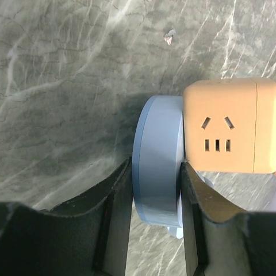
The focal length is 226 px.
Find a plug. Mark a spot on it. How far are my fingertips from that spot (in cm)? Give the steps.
Where the fingertips would meet: at (158, 166), depth ≈ 14.9 cm
Plug: at (157, 161), depth ≈ 13.2 cm
Forward = object depth − fingertip depth = 13.2 − 14.9 = -1.7 cm
Right of the fingertips ≈ 0.0 cm
Down from the fingertips ≈ -0.5 cm
Straight-line distance = √(forward² + right² + down²) = √((-1.7)² + 0.0² + (-0.5)²) = 1.8 cm
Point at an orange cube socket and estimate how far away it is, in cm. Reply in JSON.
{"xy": [233, 126], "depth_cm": 13.5}
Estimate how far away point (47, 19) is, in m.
0.119
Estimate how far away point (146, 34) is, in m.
0.166
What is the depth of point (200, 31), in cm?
20.5
